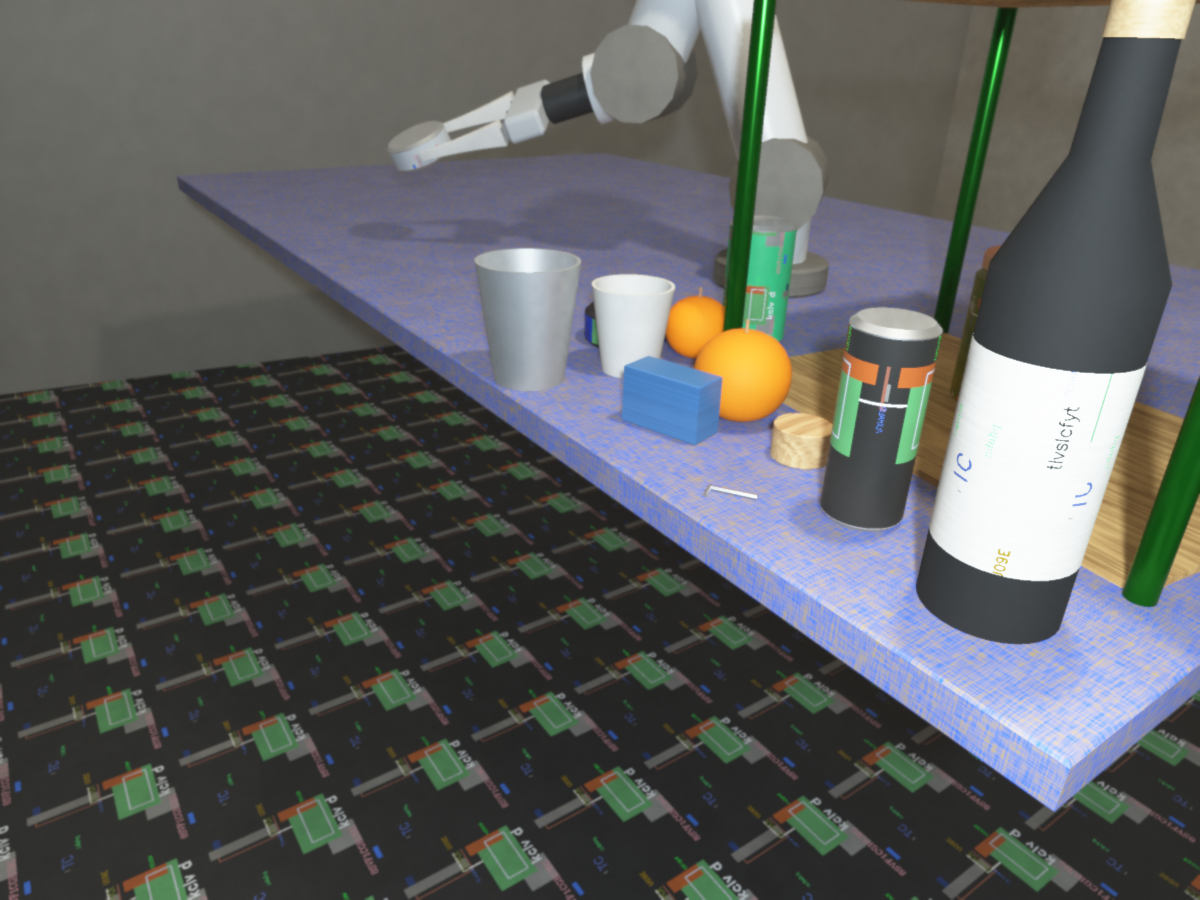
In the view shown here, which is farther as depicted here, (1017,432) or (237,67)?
(237,67)

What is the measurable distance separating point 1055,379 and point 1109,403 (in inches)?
1.10

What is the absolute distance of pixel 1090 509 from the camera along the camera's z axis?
409mm

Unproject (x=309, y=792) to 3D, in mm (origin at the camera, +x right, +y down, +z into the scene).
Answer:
(-467, 551, 1352)

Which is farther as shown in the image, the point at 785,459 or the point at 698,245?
the point at 698,245

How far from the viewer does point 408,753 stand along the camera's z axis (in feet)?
4.696

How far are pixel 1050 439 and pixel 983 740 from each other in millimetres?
146

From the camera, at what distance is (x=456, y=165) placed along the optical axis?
2.043m

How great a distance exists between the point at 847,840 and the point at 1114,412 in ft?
3.653

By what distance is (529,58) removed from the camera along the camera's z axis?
311.9 cm

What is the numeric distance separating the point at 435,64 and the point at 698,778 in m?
2.590

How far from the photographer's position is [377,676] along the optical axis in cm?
160.2

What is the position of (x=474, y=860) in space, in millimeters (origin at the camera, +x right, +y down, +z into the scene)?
(-186, 609, 1248)

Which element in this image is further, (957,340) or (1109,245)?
(957,340)

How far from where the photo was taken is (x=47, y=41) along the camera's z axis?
247.0 cm

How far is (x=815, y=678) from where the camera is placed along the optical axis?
64.17 inches

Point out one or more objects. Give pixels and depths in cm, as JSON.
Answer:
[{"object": "can", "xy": [416, 144], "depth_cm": 111.7}, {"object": "bottle", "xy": [1058, 354], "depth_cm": 37.4}]

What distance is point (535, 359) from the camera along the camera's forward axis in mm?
721
